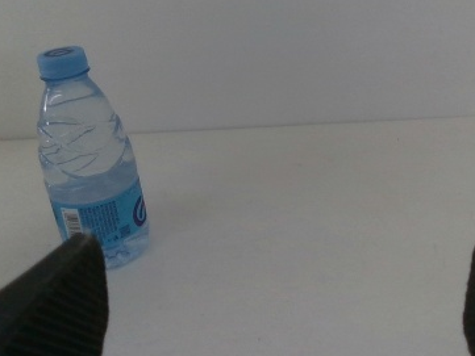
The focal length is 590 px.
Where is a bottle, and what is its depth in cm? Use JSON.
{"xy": [92, 184], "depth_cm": 41.3}
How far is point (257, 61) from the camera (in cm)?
62.6
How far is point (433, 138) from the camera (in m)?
0.59
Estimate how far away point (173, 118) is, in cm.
66.6
